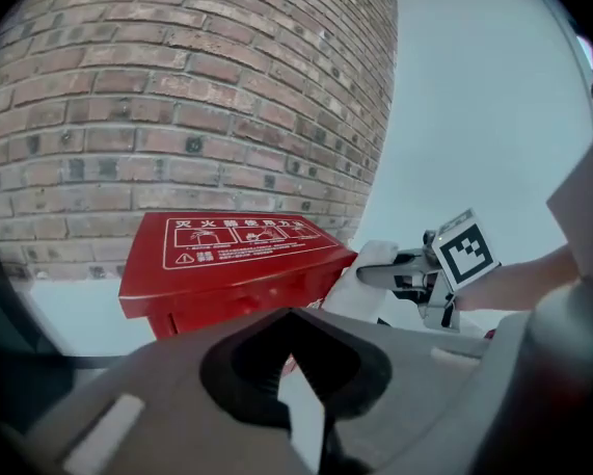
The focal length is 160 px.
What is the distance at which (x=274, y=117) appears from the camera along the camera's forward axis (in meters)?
0.34

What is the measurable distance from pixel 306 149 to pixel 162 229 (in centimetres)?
43.2

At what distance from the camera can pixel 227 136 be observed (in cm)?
29.9

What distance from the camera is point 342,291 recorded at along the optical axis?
261mm

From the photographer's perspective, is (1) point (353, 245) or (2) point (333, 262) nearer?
(2) point (333, 262)

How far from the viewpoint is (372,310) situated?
0.792 feet

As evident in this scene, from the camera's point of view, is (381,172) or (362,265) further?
(381,172)

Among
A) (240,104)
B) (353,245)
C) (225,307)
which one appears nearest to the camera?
(225,307)

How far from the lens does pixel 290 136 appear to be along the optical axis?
391 mm

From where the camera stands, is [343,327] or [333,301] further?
[333,301]

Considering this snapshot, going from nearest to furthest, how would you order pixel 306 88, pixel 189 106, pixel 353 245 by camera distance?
pixel 189 106, pixel 306 88, pixel 353 245

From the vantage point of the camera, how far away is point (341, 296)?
0.26 m

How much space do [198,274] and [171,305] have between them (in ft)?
0.13

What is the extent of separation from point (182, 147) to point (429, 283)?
19.41 inches

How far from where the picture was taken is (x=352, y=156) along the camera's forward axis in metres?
0.58

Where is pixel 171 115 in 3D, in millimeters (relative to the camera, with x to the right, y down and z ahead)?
(-247, -242, 209)

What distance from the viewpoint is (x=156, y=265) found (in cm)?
12.6

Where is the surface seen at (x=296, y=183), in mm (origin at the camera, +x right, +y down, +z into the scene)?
(1, -169, 474)

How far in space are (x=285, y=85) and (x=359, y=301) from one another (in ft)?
1.73

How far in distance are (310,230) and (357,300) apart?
0.17 m

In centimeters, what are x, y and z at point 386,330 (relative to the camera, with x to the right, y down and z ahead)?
(4.5, 4.6, 6.7)

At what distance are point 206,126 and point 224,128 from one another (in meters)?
0.04

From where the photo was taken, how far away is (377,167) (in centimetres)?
73.5
